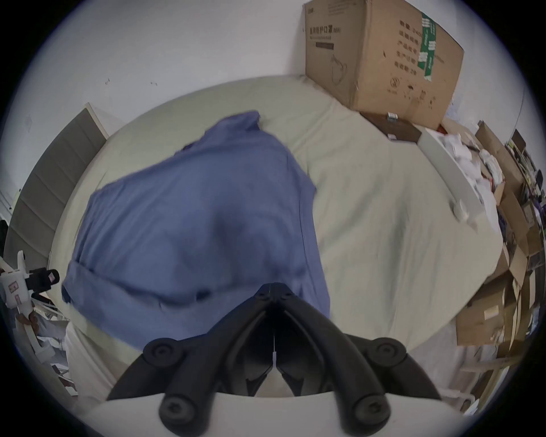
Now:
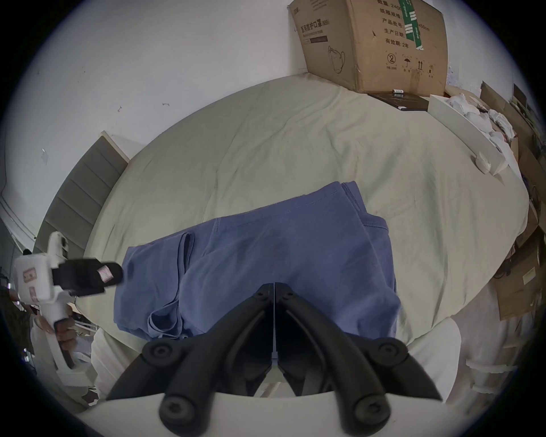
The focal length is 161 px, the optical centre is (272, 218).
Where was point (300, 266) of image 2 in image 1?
hidden
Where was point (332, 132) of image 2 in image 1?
[312, 155]
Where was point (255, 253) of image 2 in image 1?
[213, 282]
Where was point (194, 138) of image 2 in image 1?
[172, 129]
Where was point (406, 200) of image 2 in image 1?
[369, 248]
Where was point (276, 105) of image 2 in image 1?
[262, 109]
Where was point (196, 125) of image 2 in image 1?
[178, 113]
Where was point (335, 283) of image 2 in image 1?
hidden
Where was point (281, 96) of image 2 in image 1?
[270, 99]
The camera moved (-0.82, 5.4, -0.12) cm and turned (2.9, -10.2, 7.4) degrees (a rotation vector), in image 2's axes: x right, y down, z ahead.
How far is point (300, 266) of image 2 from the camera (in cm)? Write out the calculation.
In image 1: hidden, so can't triangulate
Estimated depth ≈ 15.7 cm
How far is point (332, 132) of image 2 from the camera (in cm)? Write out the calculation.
In image 1: (312, 155)
Lens distortion: too large to triangulate
Estimated depth ≈ 27.8 cm
